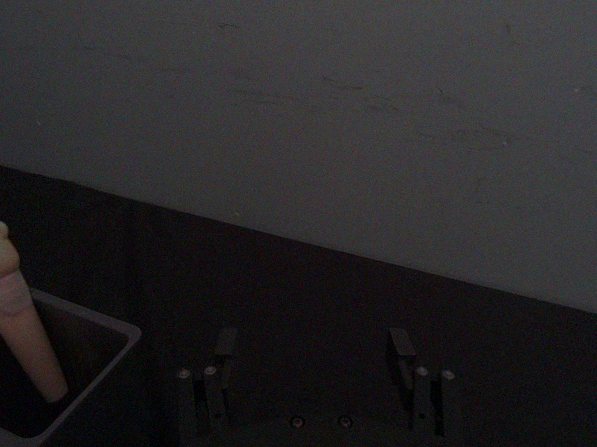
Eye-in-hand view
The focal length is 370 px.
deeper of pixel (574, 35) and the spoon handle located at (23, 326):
Pixel (574, 35).
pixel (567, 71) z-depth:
29.5cm.
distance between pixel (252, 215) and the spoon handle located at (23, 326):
31.8cm.
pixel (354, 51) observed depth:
33.3cm.
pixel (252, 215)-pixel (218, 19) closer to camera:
Pixel (218, 19).
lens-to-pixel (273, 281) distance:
37.0cm.
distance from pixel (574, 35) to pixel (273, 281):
32.6cm.
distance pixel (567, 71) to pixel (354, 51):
17.5cm.
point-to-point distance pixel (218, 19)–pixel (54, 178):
33.6cm.
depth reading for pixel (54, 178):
51.1cm.
